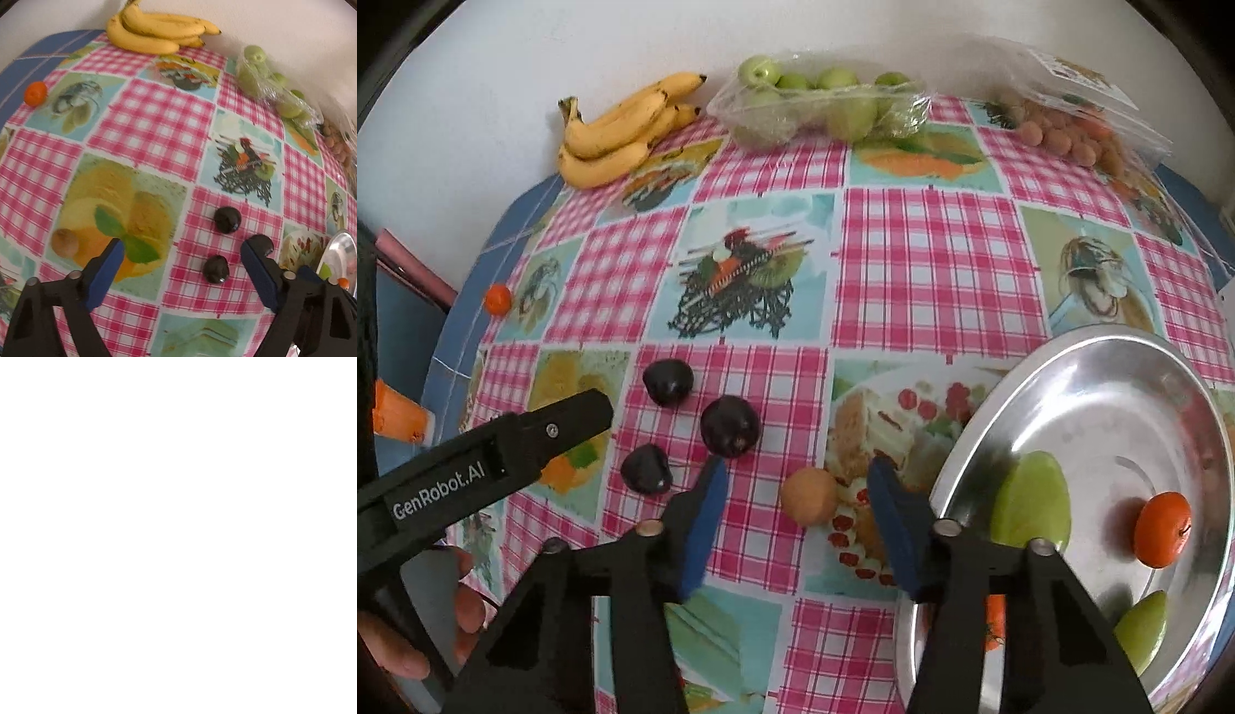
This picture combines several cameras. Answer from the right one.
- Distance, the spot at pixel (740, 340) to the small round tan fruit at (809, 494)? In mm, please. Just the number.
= 94
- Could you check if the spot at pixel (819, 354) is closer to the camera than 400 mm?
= Yes.
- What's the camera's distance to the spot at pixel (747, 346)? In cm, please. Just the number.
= 18.1
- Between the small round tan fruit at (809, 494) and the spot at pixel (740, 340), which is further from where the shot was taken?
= spot at pixel (740, 340)
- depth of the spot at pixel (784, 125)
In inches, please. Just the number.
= 8.2
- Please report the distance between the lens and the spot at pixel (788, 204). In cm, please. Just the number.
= 21.3
